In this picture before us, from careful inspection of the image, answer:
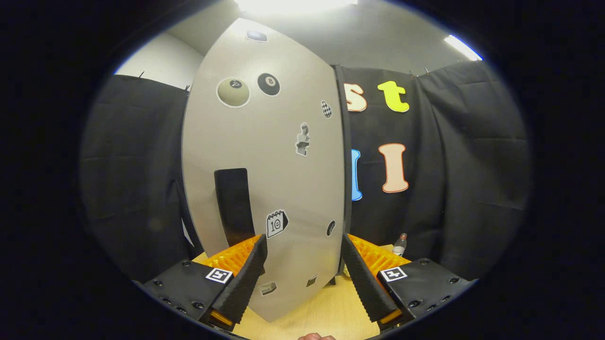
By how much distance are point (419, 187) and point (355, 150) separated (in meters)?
0.449

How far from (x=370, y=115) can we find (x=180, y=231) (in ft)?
4.787

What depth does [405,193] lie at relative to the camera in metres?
0.732

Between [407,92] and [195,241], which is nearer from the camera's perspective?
[407,92]

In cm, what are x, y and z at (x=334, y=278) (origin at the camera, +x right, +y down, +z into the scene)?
(12.1, 50.4, 51.9)

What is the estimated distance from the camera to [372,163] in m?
0.753

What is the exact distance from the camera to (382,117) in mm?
725

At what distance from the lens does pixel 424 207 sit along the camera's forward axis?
2.277 ft

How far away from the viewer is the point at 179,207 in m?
0.771

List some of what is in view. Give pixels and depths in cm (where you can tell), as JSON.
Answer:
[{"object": "black cloth wall", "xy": [468, 165]}, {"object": "dark upright handle", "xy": [233, 205]}, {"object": "small bottle", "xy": [400, 244], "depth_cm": 52.6}, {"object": "grey shoe cabinet door", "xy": [264, 161]}, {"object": "pale wooden table", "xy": [326, 307]}]

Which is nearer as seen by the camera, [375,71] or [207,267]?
[207,267]

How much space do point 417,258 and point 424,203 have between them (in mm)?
461

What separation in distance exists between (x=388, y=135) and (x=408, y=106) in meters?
0.276

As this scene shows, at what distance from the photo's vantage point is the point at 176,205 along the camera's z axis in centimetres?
74.7

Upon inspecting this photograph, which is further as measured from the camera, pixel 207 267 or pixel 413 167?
pixel 413 167

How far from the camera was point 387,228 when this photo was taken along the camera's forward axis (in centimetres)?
76.4

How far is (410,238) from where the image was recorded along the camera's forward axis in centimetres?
73.3

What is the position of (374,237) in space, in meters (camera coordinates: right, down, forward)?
(0.396, 0.409, 0.778)
